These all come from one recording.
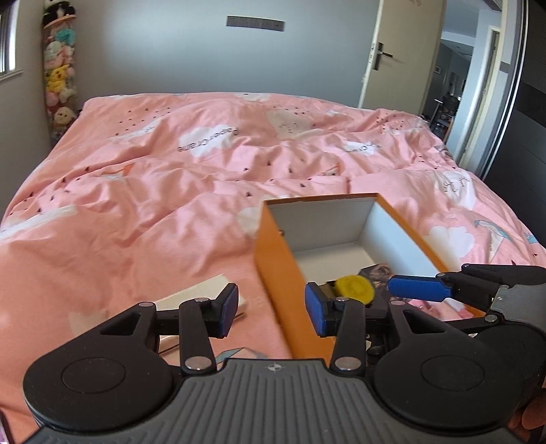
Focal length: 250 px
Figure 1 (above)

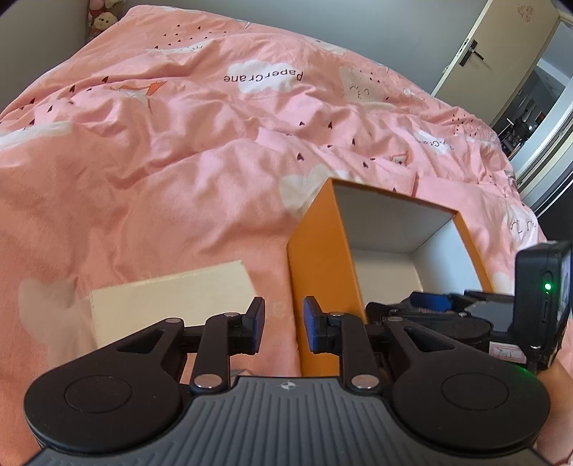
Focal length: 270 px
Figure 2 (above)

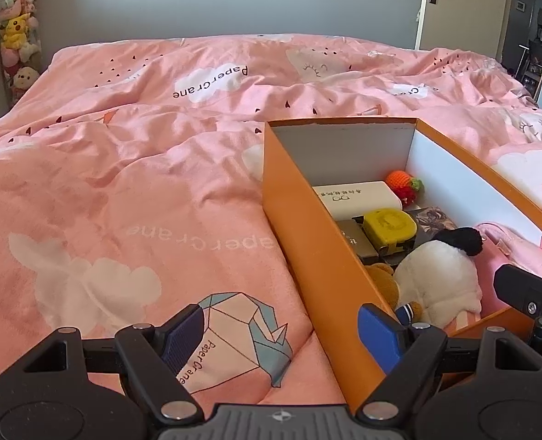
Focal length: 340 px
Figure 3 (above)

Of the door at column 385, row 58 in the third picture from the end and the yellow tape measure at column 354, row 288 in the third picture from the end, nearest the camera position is the yellow tape measure.
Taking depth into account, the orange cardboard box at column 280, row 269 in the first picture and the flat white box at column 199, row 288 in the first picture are 11.1 centimeters apart.
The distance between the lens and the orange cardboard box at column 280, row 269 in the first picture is 30.0 centimeters.
